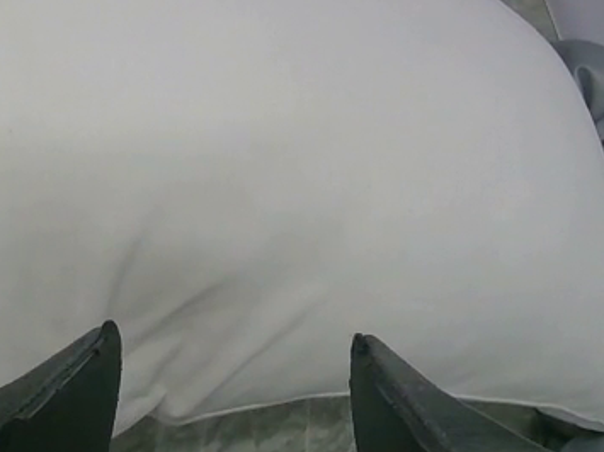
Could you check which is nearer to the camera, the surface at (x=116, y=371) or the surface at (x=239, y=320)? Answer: the surface at (x=116, y=371)
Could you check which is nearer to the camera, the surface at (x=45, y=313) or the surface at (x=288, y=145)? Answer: the surface at (x=45, y=313)
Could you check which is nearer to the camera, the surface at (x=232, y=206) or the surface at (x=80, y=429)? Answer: the surface at (x=80, y=429)
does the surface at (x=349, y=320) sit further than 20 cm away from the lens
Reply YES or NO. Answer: YES
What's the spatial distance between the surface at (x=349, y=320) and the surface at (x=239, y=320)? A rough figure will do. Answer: 5 cm
